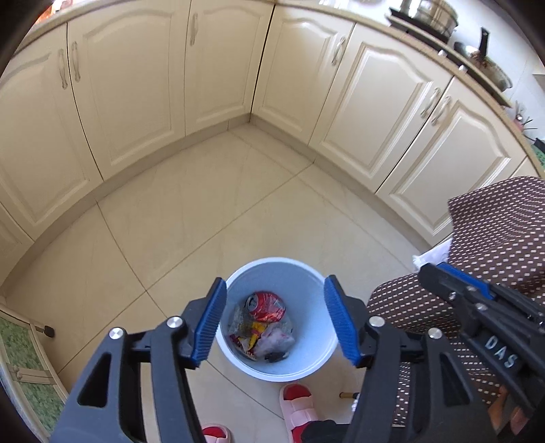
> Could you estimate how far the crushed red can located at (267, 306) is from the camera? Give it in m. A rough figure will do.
0.54
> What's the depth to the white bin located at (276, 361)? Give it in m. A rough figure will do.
0.48
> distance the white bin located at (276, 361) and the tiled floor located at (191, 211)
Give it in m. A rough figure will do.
0.59
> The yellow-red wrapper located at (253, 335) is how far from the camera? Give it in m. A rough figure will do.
0.51
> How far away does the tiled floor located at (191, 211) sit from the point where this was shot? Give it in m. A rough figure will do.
0.75
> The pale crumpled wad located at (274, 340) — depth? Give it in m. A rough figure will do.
0.51
